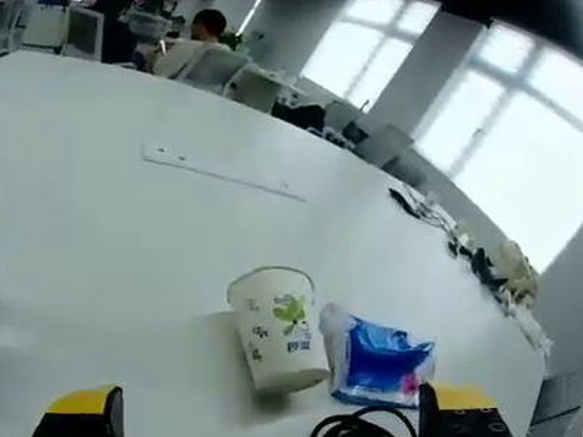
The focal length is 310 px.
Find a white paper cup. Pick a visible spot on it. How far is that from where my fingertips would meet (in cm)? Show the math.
Where the fingertips would meet: pixel (255, 378), depth ≈ 12.4 cm
White paper cup: pixel (271, 300), depth ≈ 21.4 cm
Ahead = object depth - fingertip depth = 21.4 - 12.4 = 9.0 cm
Right of the fingertips ≈ 0.9 cm
Down from the fingertips ≈ -2.2 cm
Total distance = √(ahead² + right² + down²) = √(9.0² + 0.9² + (-2.2)²) = 9.3 cm
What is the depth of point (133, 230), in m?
0.278
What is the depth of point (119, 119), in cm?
44.2
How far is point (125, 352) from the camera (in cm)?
18.8
